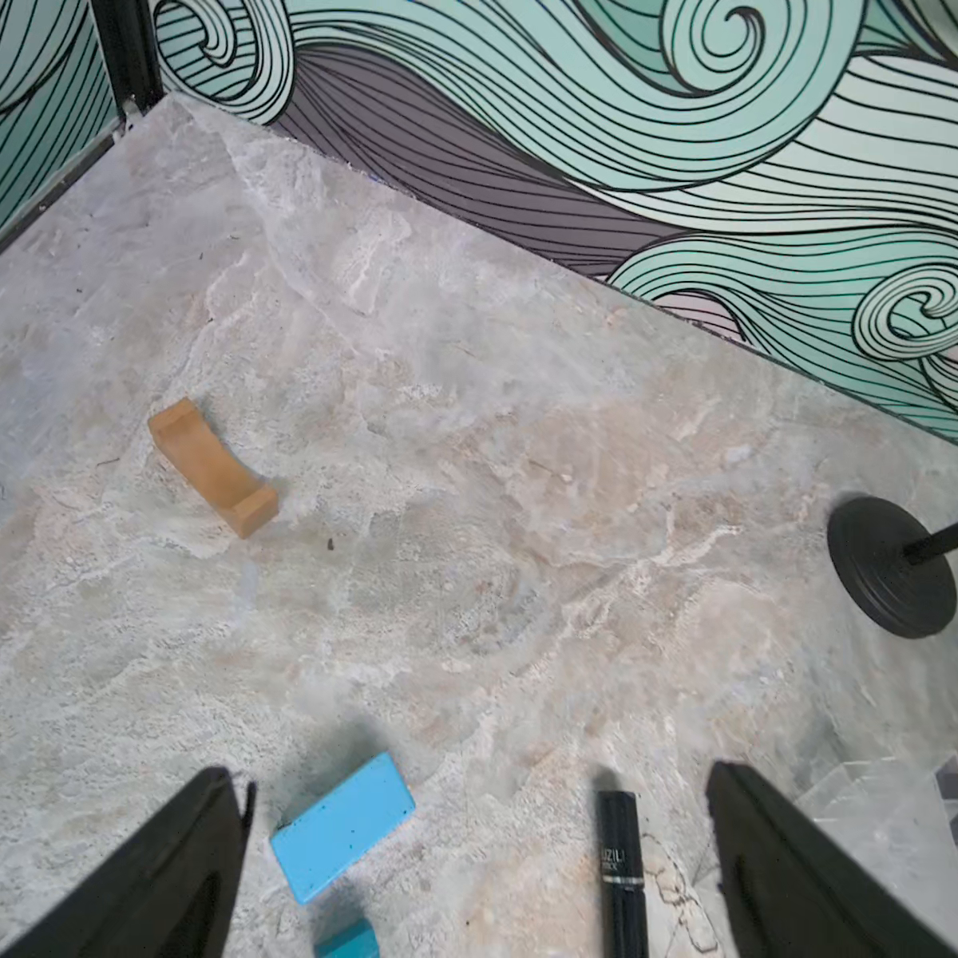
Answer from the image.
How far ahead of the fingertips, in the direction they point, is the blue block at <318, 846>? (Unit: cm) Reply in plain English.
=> Along the gripper's pointing direction, the blue block at <318, 846> lies ahead of the fingertips by 7.7cm.
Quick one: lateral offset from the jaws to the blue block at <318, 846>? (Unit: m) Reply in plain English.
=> The lateral move that lines the hand up with the blue block at <318, 846> is 0.067m to the left.
